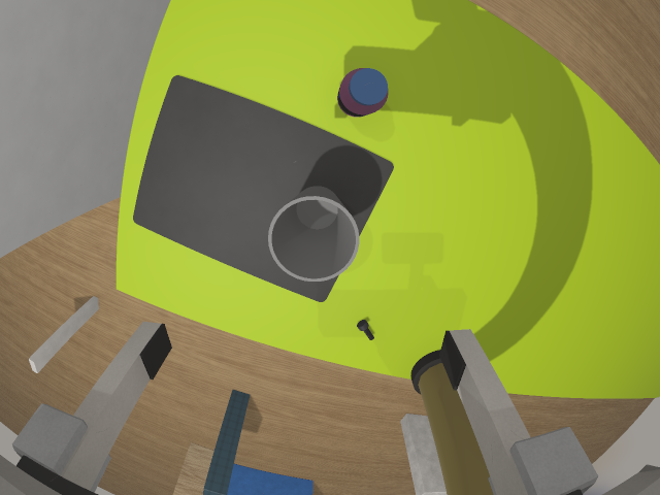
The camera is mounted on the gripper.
Quick one: depth of the spot at x=72, y=353?
Options: 49 cm | 70 cm | 101 cm | 144 cm
Answer: 144 cm
Quick one: depth of the cup seen at x=314, y=236?
Options: 35 cm | 8 cm | 4 cm | 17 cm
Answer: 35 cm
Quick one: depth of the bottle seen at x=363, y=92?
Options: 22 cm | 11 cm | 6 cm | 43 cm
Answer: 22 cm
Quick one: depth of the bolt seen at x=364, y=327?
Options: 57 cm | 41 cm
Answer: 41 cm
Quick one: depth of the spot at x=149, y=275?
Options: 7 cm | 39 cm | 22 cm | 13 cm
Answer: 39 cm
Quick one: depth of the spot at x=619, y=362?
Options: 70 cm | 50 cm | 25 cm | 36 cm
Answer: 50 cm
Report the depth value at the spot at x=43, y=260.
Options: 242 cm | 120 cm
Answer: 120 cm
Find which of the spot at x=495, y=177 and the spot at x=635, y=338 lies farther from the camera.
Options: the spot at x=635, y=338 | the spot at x=495, y=177
Answer: the spot at x=635, y=338
